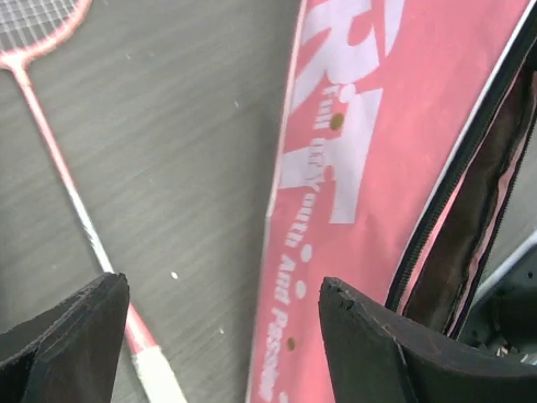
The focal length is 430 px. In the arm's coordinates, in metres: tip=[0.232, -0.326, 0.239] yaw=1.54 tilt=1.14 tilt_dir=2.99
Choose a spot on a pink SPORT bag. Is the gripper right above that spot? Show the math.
Pink SPORT bag: pixel (410, 55)
Where the gripper would land: (158, 317)
Error right in the image ≈ 0.112 m
Error up in the image ≈ 0.132 m
Image right, in the arm's axes = (cos(yaw), sin(yaw)) = (cos(1.54), sin(1.54)) = (0.031, 1.000)
Image up, in the arm's axes = (-sin(yaw), cos(yaw)) = (-1.000, 0.031)
Move = error right × image right + error up × image up = 0.112 × (0.031, 1.000) + 0.132 × (-1.000, 0.031) = (-0.129, 0.116) m
Target = tip + move = (0.232, -0.326) + (-0.129, 0.116) = (0.103, -0.210) m
Distance to move = √((-0.129)² + 0.116²) = 0.173 m
Lined up (within 0.02 m)? 0.173 ≥ 0.02, so no
